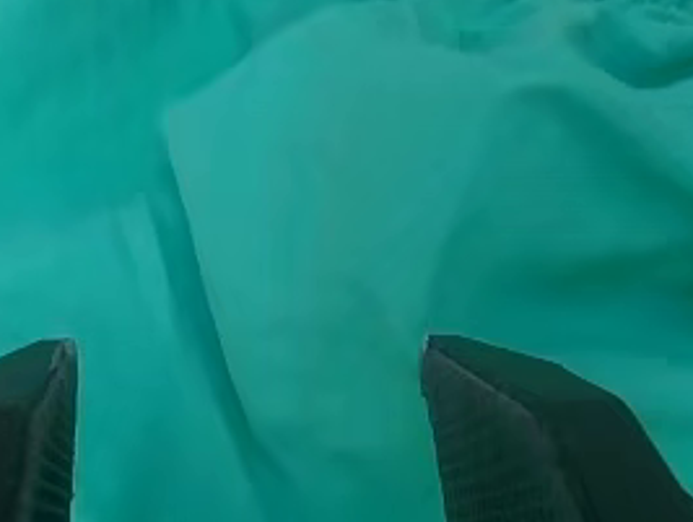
Give me the depth of the spot at pixel <136, 266>. Reply in plain English. -> It's 0.168 meters away.
quick check: the spot at pixel <530, 479> or the spot at pixel <123, 224> closer to cam? Reply in plain English. -> Closer: the spot at pixel <530, 479>
Which one is closer up, the spot at pixel <533, 512> or the spot at pixel <144, 351>? Reply in plain English. -> The spot at pixel <533, 512> is closer to the camera.
How far back from the lens is the spot at pixel <481, 1>? Reply in plain English. -> 0.198 meters.
